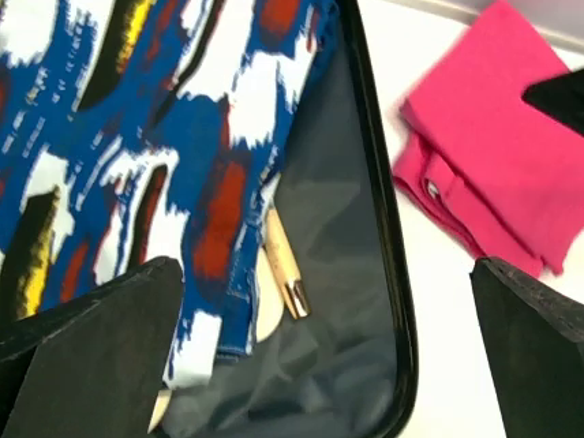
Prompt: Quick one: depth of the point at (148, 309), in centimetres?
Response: 13.1 cm

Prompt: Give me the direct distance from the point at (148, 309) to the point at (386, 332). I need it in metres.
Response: 0.261 m

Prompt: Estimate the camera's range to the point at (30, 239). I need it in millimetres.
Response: 328 mm

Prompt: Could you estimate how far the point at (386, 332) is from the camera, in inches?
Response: 14.4 in

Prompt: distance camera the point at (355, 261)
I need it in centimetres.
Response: 39.8 cm

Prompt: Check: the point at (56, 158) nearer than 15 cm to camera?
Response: No

